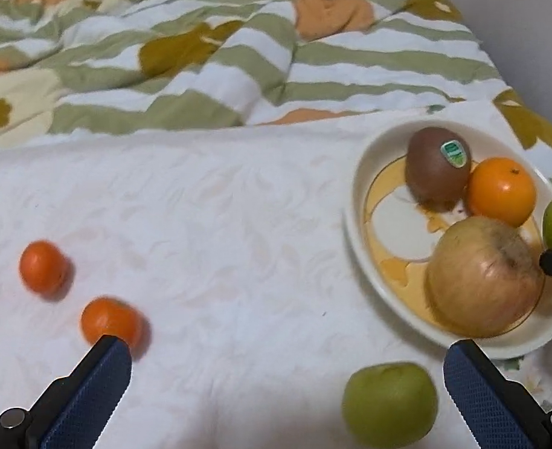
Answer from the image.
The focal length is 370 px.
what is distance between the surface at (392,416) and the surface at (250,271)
5.0 in
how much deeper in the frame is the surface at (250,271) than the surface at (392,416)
3.3 in
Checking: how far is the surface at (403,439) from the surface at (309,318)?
3.8 in
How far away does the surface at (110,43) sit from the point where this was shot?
25.2 in
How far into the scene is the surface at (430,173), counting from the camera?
9.7 in
